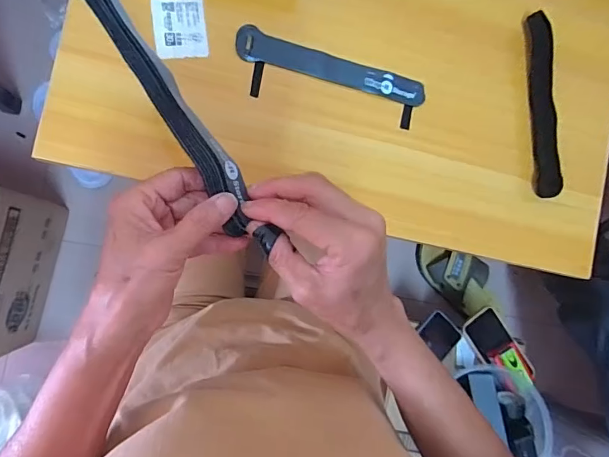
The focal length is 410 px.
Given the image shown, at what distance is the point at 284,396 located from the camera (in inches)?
11.13

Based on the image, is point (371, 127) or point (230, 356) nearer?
point (230, 356)

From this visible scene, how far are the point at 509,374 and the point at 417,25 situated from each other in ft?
2.083

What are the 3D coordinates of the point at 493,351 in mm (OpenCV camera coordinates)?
(359, 235, 791)

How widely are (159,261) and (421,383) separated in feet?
0.676

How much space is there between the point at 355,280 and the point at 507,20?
39.5cm

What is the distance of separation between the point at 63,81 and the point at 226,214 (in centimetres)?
24.6

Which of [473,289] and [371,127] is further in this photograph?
[473,289]

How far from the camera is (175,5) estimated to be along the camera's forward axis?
402mm

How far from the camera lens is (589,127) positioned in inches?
18.61

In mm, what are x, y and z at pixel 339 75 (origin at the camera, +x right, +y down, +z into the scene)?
(35, -155, 429)

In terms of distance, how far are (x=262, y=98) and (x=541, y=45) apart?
312 millimetres

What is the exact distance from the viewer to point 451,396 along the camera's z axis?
31.8 cm

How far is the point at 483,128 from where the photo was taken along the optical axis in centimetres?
46.7

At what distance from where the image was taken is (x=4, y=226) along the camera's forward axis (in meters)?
0.594

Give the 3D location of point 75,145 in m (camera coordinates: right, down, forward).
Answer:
(-0.224, -0.081, 0.394)

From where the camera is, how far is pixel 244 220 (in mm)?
268

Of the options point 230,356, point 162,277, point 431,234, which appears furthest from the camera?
point 431,234

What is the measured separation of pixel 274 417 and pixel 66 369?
0.131 m

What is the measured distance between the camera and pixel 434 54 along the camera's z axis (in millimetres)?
455

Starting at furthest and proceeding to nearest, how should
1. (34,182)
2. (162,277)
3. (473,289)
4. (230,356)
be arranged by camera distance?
(473,289), (34,182), (230,356), (162,277)

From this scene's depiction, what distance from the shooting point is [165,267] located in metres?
0.234
